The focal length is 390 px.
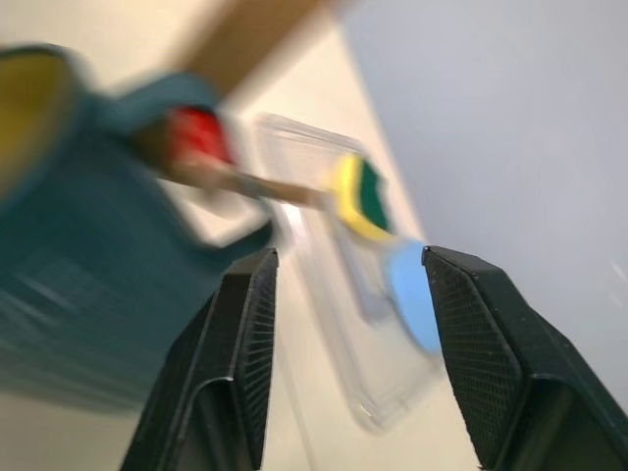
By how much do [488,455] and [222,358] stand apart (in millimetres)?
49

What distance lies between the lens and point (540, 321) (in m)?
0.064

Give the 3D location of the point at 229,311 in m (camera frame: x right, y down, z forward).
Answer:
(-0.014, 0.013, 0.068)

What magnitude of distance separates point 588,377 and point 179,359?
0.063 m

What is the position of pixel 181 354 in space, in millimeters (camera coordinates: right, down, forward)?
(-21, 20, 63)

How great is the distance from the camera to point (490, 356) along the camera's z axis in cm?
6.5

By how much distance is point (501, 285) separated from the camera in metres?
0.072

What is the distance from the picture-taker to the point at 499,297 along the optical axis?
0.069 metres

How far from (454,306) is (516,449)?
2.7 cm

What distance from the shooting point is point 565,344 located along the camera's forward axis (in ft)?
0.201

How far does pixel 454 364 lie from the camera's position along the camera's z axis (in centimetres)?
8.2

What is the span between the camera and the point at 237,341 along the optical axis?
6.3 cm

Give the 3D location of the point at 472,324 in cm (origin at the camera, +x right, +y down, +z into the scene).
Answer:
(3.0, 1.7, 7.2)

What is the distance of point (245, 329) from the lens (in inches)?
2.56

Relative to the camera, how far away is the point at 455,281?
79 millimetres

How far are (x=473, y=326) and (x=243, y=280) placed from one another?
44 millimetres
